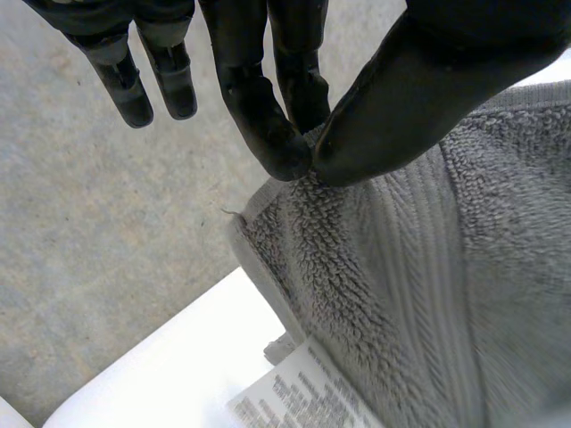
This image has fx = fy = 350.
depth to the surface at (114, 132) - 52.8 centimetres
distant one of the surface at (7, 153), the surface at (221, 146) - the surface at (221, 146)
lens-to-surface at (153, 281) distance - 56.4 centimetres
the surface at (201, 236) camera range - 59.6 centimetres
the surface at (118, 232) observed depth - 53.6 centimetres
